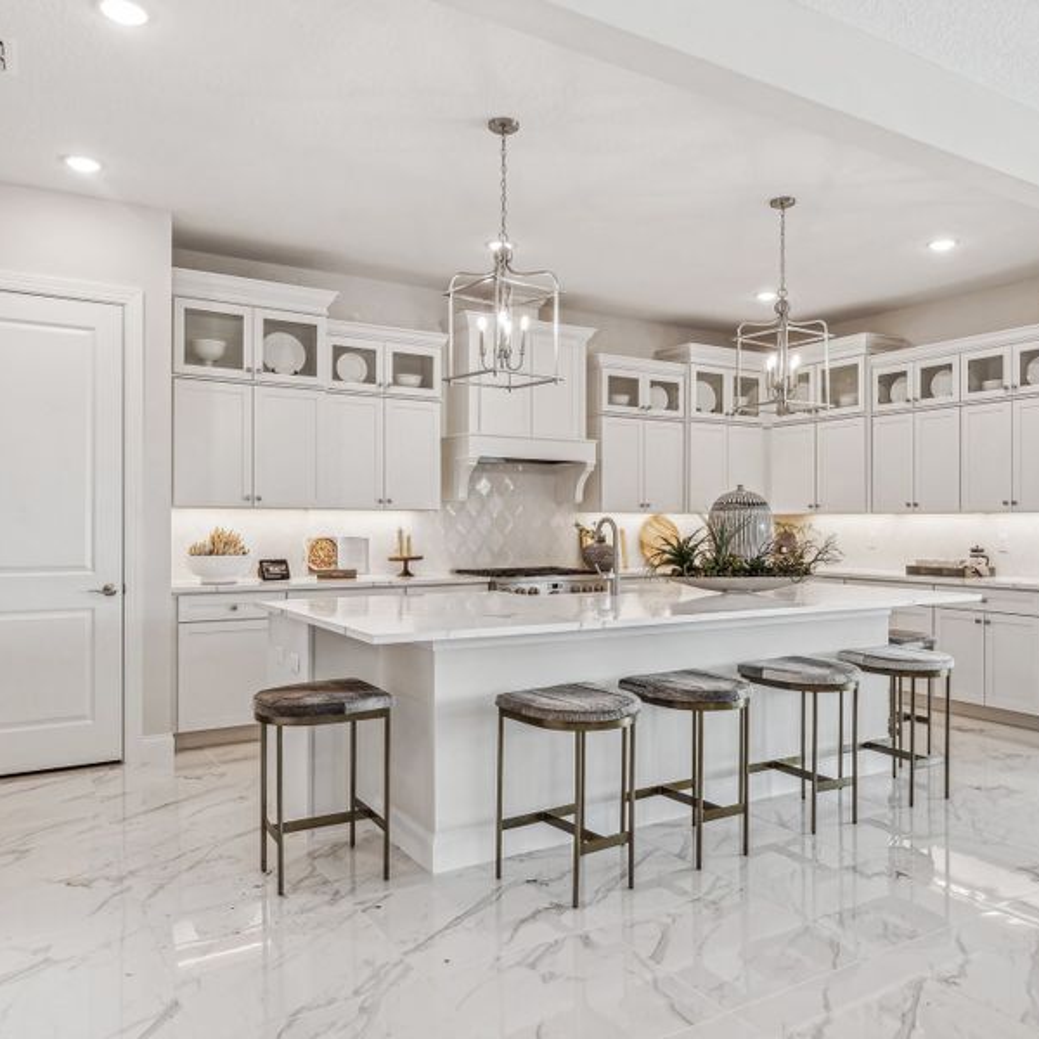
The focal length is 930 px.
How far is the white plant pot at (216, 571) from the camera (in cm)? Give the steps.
Opposite edges: (190, 569), (251, 569)
Actual size ≈ 33.8 cm
Size in pixels = 251 − 190 = 61 px
Depth = focal length × actual size / size in pixels = 930 × 33.8 / 61 = 515.3 cm
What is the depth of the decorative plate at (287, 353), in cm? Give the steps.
Opposite edges: (262, 353), (307, 353)
Actual size ≈ 26.3 cm
Size in pixels = 307 − 262 = 45 px
Depth = focal length × actual size / size in pixels = 930 × 26.3 / 45 = 543.5 cm
